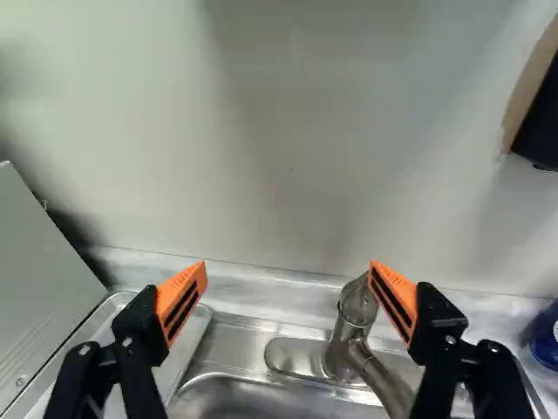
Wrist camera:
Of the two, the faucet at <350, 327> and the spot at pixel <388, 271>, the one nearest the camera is the spot at pixel <388, 271>.
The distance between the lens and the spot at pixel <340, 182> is 27 centimetres.
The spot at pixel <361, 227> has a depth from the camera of 30 centimetres.
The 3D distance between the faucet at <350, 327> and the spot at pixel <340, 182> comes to 18 centimetres.
